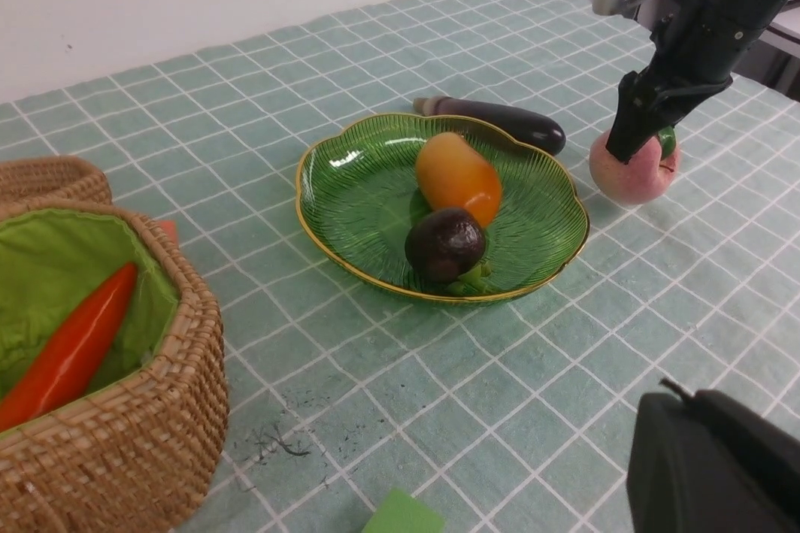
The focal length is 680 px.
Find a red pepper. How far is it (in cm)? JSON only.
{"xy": [54, 383], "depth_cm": 35.2}
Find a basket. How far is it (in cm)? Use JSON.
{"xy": [101, 467], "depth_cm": 29.4}
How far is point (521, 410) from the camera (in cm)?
45.1
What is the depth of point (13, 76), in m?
0.633
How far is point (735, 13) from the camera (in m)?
0.458
